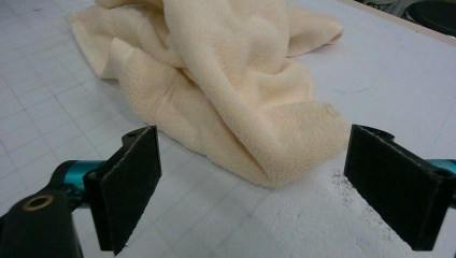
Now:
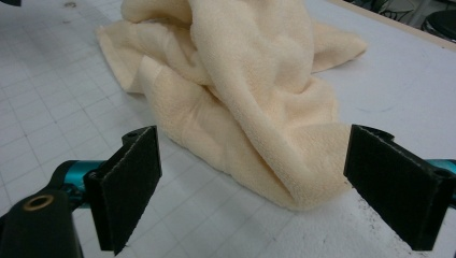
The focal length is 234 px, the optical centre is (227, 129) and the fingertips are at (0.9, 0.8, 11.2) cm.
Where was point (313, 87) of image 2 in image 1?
[289, 69]
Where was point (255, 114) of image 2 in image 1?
[226, 90]
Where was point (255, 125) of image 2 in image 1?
[226, 101]
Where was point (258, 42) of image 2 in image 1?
[230, 21]
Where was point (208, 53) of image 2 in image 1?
[178, 32]
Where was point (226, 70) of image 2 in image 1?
[196, 48]
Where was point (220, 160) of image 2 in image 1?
[195, 141]
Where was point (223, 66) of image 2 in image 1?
[193, 44]
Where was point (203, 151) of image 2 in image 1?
[178, 132]
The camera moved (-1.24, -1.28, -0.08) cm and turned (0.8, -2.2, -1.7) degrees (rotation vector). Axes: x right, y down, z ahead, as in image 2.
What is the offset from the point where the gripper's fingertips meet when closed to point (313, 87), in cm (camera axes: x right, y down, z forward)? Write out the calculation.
Match in image 1: (289, 69)
Lens distortion: small
With the camera's turn undone = (289, 69) rotated by (-0.8, 2.2, 1.7) degrees = (300, 74)
Parallax in x = 300 - 313 = -13 px
Pixels from centre = 300 - 227 = 73 px
Depth = (focal length * move right - pixels from centre * move ahead) / parallax = (234 * (-1.24) - 73 * (-0.08)) / (-13) = (-290.16 - (-5.84)) / (-13) = -284.32 / (-13) = 21.9 cm
Right of the camera = (x - centre x) * depth / focal length = (313 - 227) * 21.9 / 234 = 8.0 cm
Down from the camera = (y - centre y) * depth / focal length = (87 - 129) * 21.9 / 234 = -3.9 cm
From the fingertips = (right, down, depth) - fingertips = (8.0, -3.9, 21.9) - (0.9, 0.8, 11.2) = (7.1, -4.7, 10.7) cm
Between the fingers? no
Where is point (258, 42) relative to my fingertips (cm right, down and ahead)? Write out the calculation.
Match in image 1: (230, 21)
Lens distortion: small
With the camera's turn undone = (230, 21) rotated by (-0.8, 2.2, 1.7) degrees = (242, 25)
Parallax in y = 25 - 42 = -17 px
Pixels from centre = 25 - 129 = -104 px
Depth = (focal length * move down - pixels from centre * move ahead) / parallax = (234 * (-1.28) - (-104) * (-0.08)) / (-17) = (-299.52 - 8.32) / (-17) = -307.84 / (-17) = 18.1 cm
Right of the camera = (x - centre x) * depth / focal length = (258 - 227) * 18.1 / 234 = 2.4 cm
Down from the camera = (y - centre y) * depth / focal length = (42 - 129) * 18.1 / 234 = -6.7 cm
From the fingertips = (right, down, depth) - fingertips = (2.4, -6.7, 18.1) - (0.9, 0.8, 11.2) = (1.5, -7.5, 6.9) cm
Between the fingers? no
